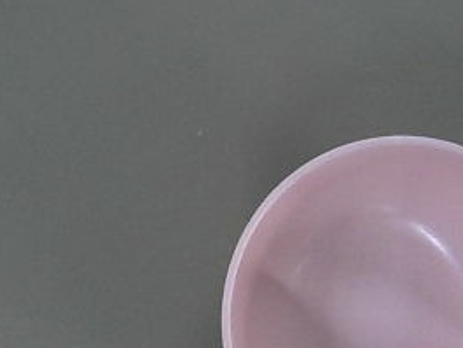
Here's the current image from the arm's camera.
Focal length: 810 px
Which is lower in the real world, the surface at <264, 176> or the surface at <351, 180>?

The surface at <264, 176>

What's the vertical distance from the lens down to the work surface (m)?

Roughly 0.352 m

